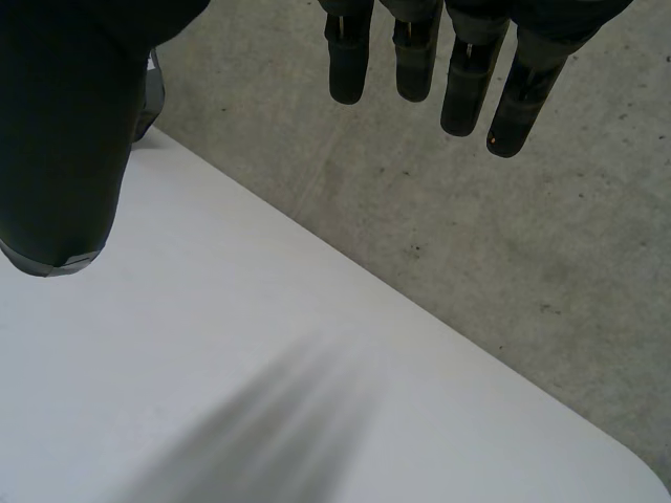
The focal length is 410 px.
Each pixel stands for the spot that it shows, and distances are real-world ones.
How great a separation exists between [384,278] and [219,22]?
52.5 centimetres

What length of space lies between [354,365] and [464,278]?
287 millimetres

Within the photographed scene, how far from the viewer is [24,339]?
262mm

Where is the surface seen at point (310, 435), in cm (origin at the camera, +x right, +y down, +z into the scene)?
(-1.6, 14.2, 31.1)

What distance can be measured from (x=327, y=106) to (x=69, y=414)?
559mm

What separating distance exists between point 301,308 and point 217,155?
0.419 metres

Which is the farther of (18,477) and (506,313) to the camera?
(506,313)

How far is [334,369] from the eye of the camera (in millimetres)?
397

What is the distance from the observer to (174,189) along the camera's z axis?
585 mm

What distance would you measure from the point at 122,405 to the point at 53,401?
37mm

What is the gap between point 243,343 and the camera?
0.364 metres

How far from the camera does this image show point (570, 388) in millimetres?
601

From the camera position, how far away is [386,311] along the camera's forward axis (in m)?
0.575

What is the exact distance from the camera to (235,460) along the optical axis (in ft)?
0.858

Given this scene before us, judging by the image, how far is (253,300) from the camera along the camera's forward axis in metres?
0.431

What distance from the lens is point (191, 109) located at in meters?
0.766

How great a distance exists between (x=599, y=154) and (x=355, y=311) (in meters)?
0.381

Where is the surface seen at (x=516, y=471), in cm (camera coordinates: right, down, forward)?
(18.1, 21.9, 40.1)

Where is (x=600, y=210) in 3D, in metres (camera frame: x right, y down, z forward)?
(0.360, -0.051, 0.549)

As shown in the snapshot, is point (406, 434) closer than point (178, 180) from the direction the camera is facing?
Yes

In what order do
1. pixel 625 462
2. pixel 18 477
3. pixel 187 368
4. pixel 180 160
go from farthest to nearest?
pixel 180 160 > pixel 625 462 > pixel 187 368 > pixel 18 477

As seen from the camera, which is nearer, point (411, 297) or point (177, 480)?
point (177, 480)

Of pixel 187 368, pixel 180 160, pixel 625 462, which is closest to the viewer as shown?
pixel 187 368
